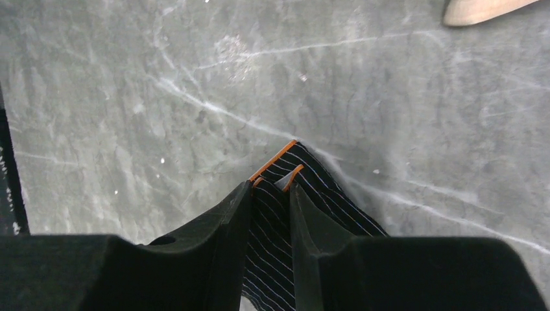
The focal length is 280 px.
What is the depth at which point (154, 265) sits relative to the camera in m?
0.045

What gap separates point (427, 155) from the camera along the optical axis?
5.58 inches

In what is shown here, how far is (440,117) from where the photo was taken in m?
0.136

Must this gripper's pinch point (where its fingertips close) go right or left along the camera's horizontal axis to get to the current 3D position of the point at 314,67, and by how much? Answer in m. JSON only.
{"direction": "right", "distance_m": 0.023}

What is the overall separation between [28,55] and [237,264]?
0.190 metres

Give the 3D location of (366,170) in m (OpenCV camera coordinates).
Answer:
(0.046, 0.009, 0.150)

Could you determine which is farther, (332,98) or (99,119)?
(99,119)

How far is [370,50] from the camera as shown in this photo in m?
0.136

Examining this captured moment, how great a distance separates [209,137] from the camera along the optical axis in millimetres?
164

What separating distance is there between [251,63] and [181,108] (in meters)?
0.050

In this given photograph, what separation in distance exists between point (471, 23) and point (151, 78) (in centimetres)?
16.3

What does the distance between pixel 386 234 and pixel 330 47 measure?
0.104 metres

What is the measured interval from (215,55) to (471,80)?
0.127 metres

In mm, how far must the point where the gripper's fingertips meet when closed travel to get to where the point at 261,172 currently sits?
14

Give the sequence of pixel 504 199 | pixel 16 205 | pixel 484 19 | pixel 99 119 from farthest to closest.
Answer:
pixel 16 205, pixel 99 119, pixel 504 199, pixel 484 19

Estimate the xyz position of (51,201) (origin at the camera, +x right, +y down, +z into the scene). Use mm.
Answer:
(-165, 34, 201)

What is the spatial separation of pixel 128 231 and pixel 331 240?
16.9cm

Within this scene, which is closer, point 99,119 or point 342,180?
point 342,180

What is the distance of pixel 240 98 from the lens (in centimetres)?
15.5

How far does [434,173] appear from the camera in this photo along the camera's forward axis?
0.143 m

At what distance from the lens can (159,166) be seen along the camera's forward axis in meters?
0.175

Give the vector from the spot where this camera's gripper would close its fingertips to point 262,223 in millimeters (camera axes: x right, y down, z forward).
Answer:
(-4, 20, 8)

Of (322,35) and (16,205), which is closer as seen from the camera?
(322,35)

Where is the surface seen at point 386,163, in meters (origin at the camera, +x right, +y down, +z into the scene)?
(0.056, 0.005, 0.147)

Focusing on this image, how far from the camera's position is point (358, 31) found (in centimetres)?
13.5

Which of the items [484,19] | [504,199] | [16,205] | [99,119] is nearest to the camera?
[484,19]

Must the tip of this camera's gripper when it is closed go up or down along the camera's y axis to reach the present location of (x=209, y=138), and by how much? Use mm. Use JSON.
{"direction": "up", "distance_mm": 28}
